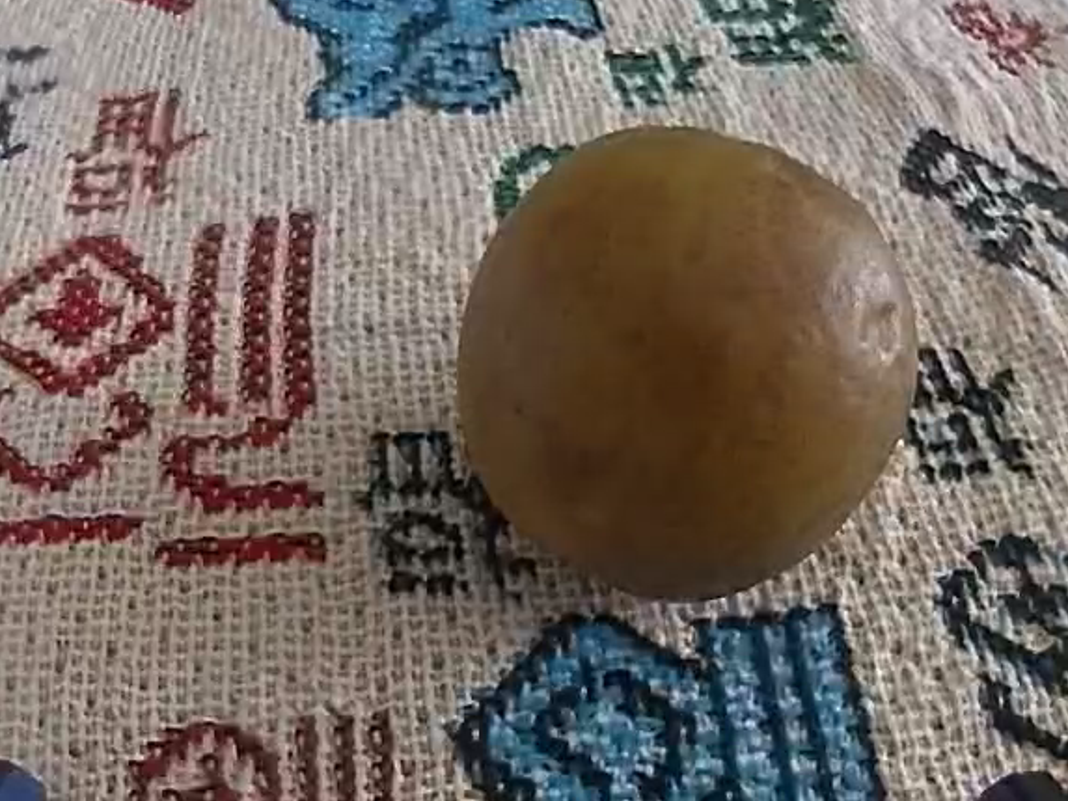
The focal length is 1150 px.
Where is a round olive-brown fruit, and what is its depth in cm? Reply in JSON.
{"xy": [686, 364], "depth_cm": 10.2}
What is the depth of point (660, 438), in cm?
10.4
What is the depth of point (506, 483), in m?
0.12
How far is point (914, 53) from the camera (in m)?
0.20
